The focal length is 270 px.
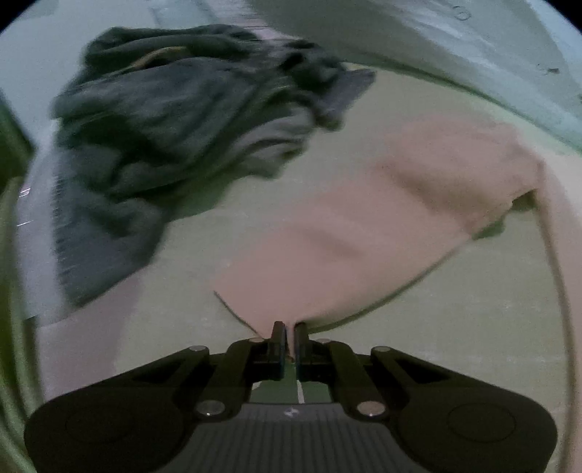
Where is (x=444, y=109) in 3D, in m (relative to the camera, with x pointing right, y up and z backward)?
(0.234, 0.239, -0.319)

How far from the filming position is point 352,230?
0.193 m

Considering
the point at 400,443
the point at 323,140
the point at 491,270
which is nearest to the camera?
the point at 400,443

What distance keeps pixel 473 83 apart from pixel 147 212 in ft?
1.896

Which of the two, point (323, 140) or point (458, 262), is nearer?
point (458, 262)

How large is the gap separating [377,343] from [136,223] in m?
0.194

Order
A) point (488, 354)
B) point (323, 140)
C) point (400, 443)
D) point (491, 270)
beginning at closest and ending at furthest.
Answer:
point (400, 443) < point (488, 354) < point (491, 270) < point (323, 140)

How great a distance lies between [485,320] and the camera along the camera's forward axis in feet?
0.534

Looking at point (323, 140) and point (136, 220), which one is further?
point (323, 140)

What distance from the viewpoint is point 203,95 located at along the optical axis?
172 millimetres

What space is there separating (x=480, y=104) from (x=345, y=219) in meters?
0.433

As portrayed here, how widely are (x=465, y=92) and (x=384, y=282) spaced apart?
487mm

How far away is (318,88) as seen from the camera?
0.290m

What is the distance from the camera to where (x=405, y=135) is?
0.267m

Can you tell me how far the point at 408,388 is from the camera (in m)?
0.065

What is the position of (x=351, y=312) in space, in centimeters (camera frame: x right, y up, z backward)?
(3.7, -3.0, -16.6)

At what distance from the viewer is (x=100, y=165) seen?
6.42 inches

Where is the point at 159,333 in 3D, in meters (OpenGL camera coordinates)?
(-0.092, -0.048, -0.168)

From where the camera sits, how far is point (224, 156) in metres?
0.213

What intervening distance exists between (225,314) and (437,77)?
55.4cm

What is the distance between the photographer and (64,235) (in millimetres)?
176

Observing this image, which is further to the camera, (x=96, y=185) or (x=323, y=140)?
(x=323, y=140)

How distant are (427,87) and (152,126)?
449 mm
